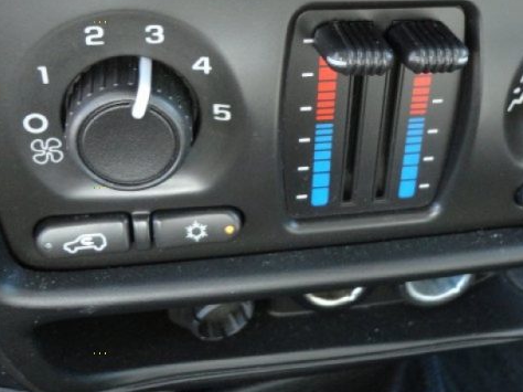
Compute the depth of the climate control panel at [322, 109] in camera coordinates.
36.5 cm
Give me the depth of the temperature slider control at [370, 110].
36.8 cm
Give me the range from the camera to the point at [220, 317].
42.4 cm
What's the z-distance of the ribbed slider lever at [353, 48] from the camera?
33.9 cm
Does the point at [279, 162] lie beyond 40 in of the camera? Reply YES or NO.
NO
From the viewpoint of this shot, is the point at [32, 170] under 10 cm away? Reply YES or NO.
NO
